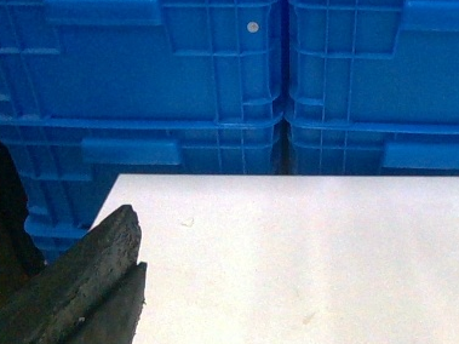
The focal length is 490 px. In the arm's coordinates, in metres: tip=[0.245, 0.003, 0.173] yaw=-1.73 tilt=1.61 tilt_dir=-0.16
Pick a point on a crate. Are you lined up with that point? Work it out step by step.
Crate: pixel (131, 13)
Spot straight below the gripper: below the image
Offset right in the image ≈ -0.155 m
Offset up in the image ≈ 0.341 m
Image right, in the arm's axes = (cos(yaw), sin(yaw)) = (cos(-1.73), sin(-1.73)) = (-0.159, -0.987)
Image up, in the arm's axes = (-sin(yaw), cos(yaw)) = (0.987, -0.159)
Move = offset right × image right + offset up × image up = -0.155 × (-0.159, -0.987) + 0.341 × (0.987, -0.159) = (0.361, 0.099) m
Target = tip + move = (0.245, 0.003) + (0.361, 0.099) = (0.606, 0.102) m
Distance to move = √(0.361² + 0.099²) = 0.374 m
Lined up (within 0.02 m)? 0.374 ≥ 0.02, so no
